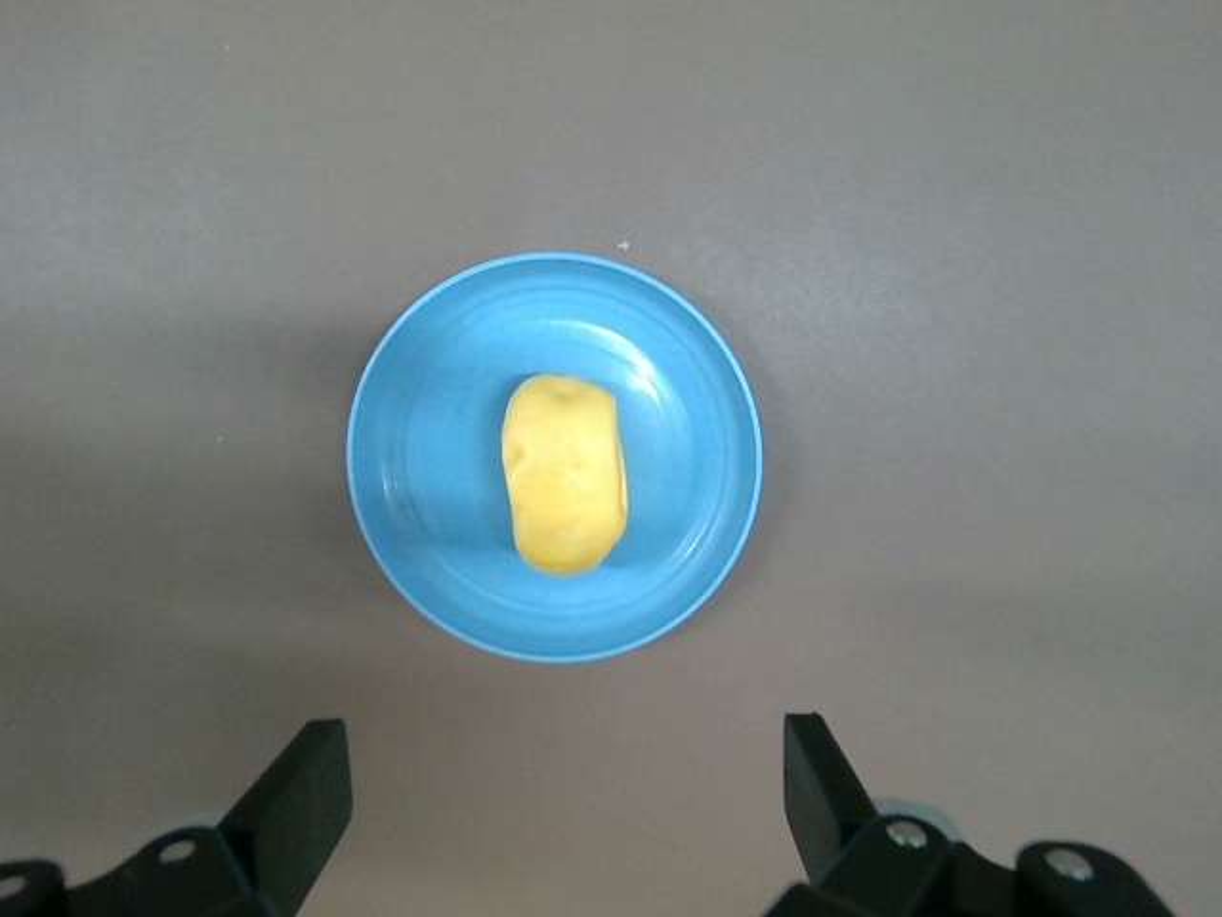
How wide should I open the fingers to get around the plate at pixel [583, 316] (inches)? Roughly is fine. 8
